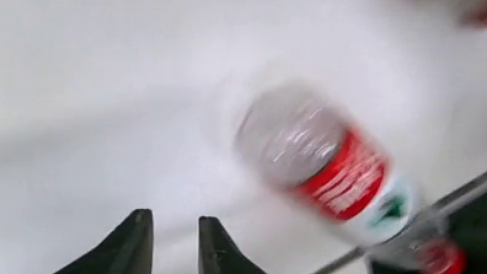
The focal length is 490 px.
Relative to the red label at (346, 184), is a leftward gripper move in the camera view a move toward or away from it?

Away from.

Annotating this image, I draw a line starting at the gripper and ending at the bottle at (299, 144). Does it head left or right?

Right.

